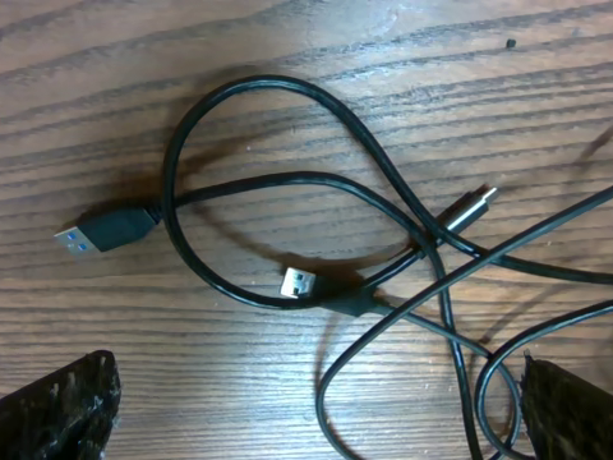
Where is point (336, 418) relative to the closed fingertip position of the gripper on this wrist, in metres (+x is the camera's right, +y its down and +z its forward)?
(0.012, 0.063, 0.117)

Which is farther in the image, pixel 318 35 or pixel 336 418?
pixel 336 418

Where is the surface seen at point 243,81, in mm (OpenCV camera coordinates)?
(-23, -54, 153)

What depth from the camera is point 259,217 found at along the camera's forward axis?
0.174 meters

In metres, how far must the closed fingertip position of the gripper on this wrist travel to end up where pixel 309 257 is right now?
0.089

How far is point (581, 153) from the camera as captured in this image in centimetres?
17.1

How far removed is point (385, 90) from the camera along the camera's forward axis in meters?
0.159

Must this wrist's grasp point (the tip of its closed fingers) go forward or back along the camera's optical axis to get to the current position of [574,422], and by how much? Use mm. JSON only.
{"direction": "back", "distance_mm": 21}

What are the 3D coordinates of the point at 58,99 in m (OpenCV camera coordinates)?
(-0.091, -0.048, 0.156)

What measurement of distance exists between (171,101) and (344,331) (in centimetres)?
12.3

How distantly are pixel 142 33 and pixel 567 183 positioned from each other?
0.181 metres

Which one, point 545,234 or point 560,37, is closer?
point 560,37

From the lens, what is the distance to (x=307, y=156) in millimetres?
166

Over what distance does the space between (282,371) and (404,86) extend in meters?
0.140

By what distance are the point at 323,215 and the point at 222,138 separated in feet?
0.166

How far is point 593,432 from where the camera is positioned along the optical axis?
0.070 meters

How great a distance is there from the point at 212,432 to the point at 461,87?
0.652 feet

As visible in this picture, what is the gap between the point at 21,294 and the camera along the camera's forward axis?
0.594ft

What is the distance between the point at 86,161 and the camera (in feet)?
0.537

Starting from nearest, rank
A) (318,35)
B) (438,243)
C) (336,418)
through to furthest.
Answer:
(318,35)
(438,243)
(336,418)

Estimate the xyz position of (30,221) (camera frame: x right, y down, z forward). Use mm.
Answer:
(-110, -3, 171)

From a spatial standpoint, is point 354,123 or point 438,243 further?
point 438,243

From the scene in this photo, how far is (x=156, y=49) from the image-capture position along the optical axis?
0.151 m

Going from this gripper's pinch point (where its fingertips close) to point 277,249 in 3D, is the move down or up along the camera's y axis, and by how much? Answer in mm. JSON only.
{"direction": "up", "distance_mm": 25}

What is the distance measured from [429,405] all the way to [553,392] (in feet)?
0.474

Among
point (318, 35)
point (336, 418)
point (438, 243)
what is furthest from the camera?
point (336, 418)

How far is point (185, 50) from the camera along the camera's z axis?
15.2 centimetres
